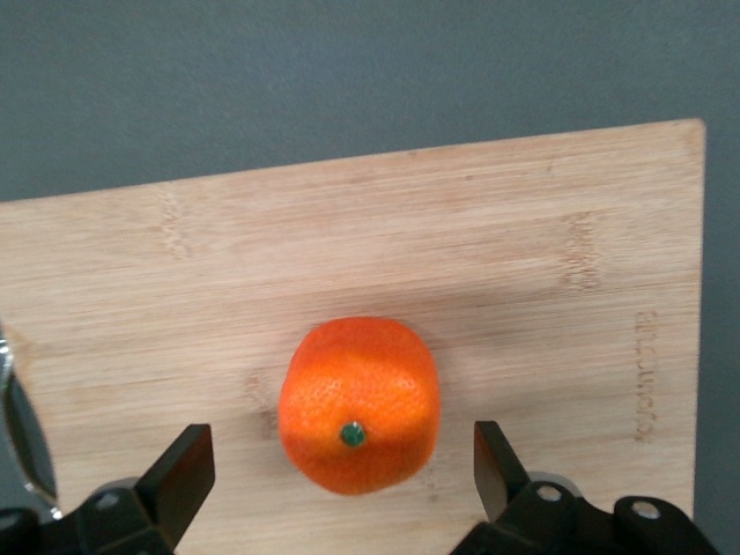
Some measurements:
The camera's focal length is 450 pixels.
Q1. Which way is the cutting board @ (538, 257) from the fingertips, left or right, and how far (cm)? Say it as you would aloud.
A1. right nine centimetres

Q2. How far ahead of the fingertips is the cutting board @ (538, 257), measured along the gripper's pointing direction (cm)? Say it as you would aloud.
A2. five centimetres

